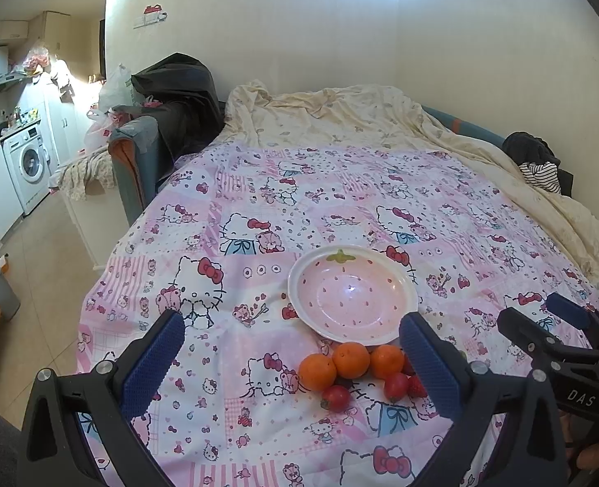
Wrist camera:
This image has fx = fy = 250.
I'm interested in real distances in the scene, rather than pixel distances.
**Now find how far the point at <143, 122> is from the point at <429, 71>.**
1689 mm

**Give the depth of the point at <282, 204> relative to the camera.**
556 mm

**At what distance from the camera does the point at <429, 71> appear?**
1234 mm

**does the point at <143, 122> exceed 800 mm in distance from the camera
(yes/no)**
no

